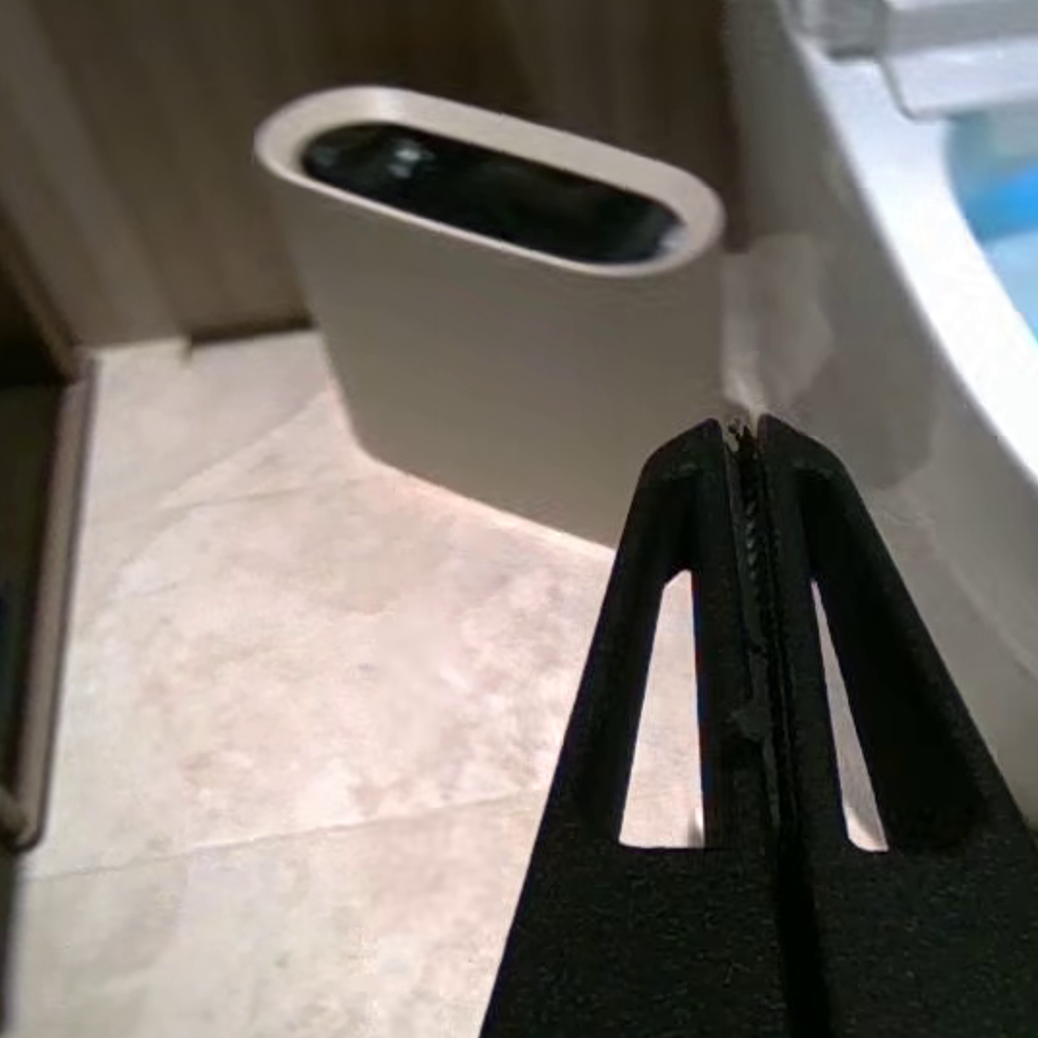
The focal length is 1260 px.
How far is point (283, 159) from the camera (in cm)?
84.4
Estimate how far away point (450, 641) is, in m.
0.977
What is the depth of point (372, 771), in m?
0.918
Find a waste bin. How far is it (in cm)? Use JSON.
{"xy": [498, 330], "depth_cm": 84.7}
